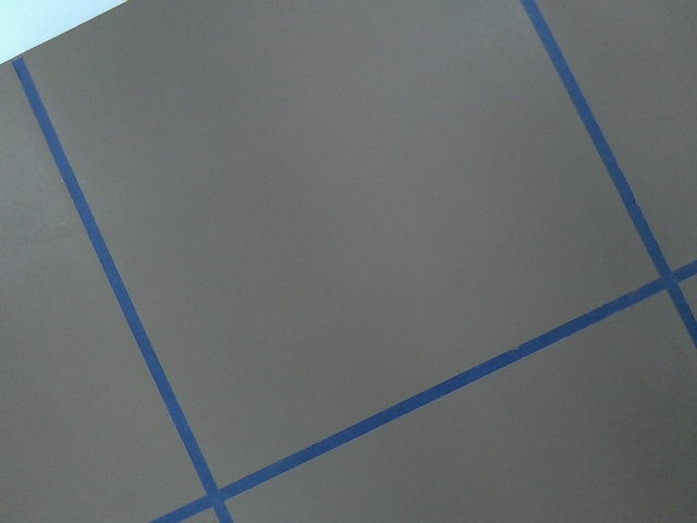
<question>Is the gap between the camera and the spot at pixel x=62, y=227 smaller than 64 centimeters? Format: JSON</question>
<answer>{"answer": true}</answer>
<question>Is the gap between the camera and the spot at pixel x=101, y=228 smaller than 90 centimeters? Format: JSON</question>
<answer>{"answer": true}</answer>
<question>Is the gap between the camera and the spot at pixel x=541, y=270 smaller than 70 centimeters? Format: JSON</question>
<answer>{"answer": true}</answer>
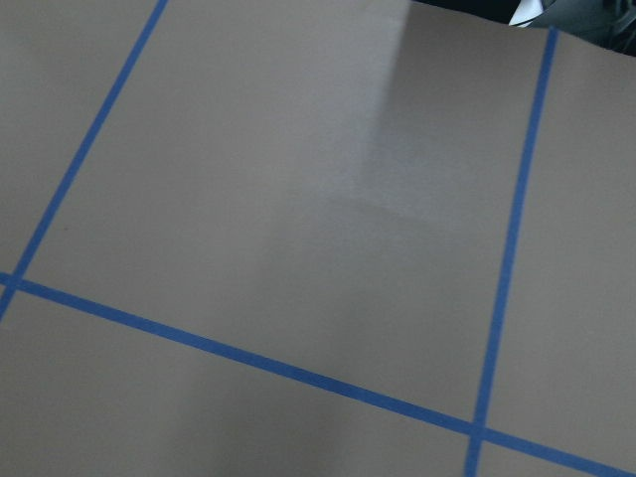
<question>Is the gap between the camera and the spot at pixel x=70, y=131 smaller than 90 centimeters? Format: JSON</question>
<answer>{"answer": true}</answer>
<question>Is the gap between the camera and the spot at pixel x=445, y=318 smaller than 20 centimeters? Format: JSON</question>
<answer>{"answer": false}</answer>
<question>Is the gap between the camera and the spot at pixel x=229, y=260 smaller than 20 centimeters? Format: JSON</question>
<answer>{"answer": false}</answer>
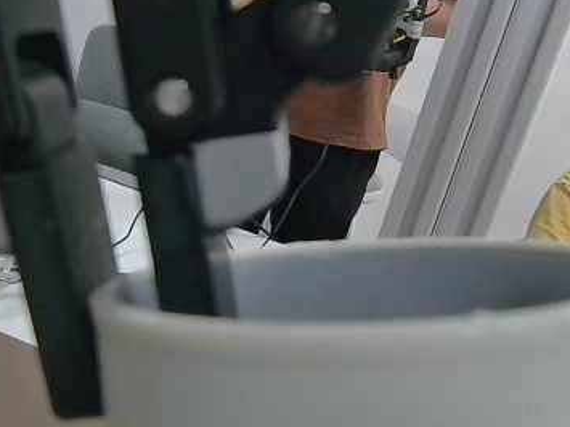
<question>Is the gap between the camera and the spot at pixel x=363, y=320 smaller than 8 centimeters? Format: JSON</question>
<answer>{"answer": false}</answer>
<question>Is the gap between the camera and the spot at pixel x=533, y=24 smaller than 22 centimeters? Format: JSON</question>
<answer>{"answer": false}</answer>
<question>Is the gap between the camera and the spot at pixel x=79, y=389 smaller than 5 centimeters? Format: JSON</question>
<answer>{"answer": false}</answer>
